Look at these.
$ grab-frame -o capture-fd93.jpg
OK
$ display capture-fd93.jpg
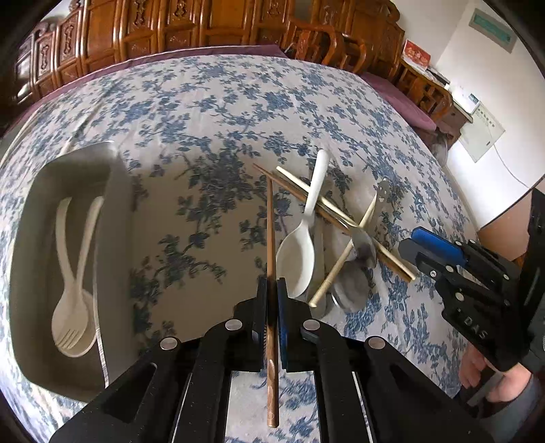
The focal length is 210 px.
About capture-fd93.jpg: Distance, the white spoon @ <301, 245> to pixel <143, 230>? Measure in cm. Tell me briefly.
Somewhere around 14.2 cm.
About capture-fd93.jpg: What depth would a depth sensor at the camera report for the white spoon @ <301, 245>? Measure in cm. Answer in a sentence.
I'd say 17.5 cm.
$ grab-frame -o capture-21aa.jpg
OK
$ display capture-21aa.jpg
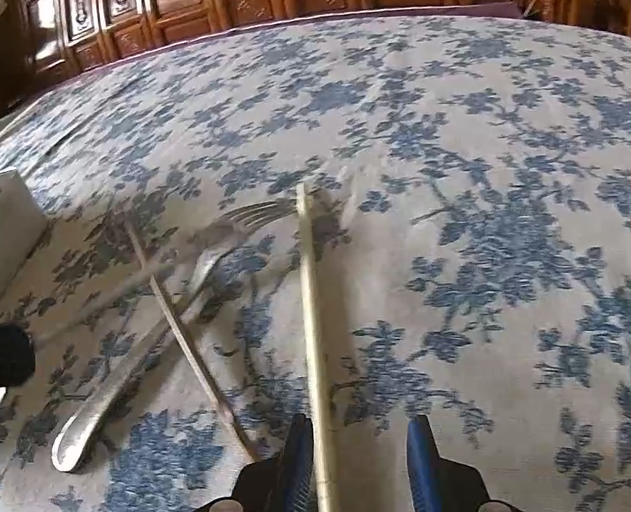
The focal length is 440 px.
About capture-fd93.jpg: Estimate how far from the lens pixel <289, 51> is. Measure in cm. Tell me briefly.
About 74.6 cm from the camera.
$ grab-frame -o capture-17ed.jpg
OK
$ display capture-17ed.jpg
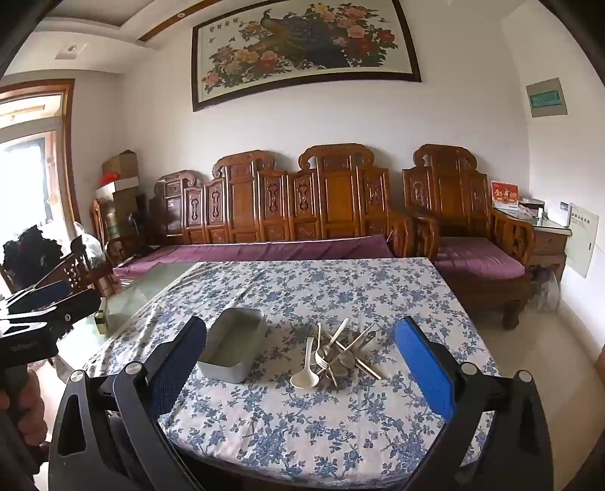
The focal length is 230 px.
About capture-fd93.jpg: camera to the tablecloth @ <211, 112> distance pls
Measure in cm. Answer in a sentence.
That's 25.4 cm.
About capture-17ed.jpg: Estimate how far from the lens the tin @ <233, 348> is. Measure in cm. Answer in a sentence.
The depth is 53.2 cm.
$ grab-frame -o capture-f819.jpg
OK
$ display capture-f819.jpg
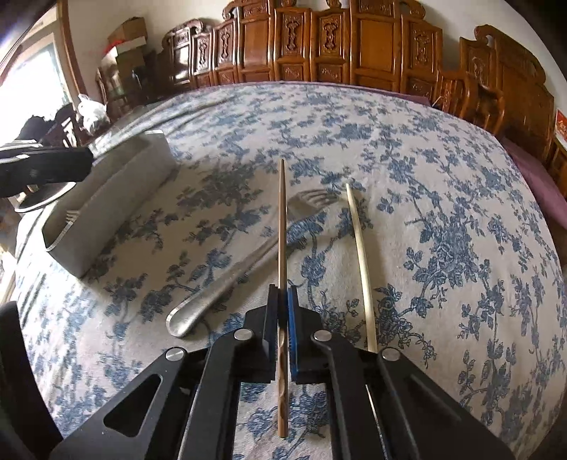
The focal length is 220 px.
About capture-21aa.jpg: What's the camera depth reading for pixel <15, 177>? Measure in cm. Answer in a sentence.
The camera is 27.0 cm from pixel <15, 177>.
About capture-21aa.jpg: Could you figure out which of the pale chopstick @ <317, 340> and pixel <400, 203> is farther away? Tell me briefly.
Probably pixel <400, 203>.
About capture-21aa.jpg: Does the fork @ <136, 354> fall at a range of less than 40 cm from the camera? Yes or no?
Yes
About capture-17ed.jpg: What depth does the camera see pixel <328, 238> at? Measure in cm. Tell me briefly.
159.7 cm.
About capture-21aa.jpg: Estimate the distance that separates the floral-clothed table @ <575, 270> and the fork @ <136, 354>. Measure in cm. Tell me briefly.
Straight line: 20.2 cm.
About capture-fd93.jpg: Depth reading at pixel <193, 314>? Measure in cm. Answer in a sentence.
It's roughly 14.4 cm from the lens.
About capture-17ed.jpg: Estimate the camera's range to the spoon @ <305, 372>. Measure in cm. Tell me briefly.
Roughly 43.7 cm from the viewpoint.
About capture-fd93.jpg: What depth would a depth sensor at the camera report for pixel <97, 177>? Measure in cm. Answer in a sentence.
I'd estimate 15.9 cm.
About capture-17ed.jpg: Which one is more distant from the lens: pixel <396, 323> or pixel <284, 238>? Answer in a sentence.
Pixel <284, 238> is further away.
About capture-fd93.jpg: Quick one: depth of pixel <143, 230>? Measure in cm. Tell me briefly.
Maybe 16.4 cm.
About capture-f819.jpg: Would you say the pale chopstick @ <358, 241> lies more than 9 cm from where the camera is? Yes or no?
Yes
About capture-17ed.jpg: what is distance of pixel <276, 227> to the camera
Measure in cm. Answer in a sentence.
I'd estimate 166.4 cm.
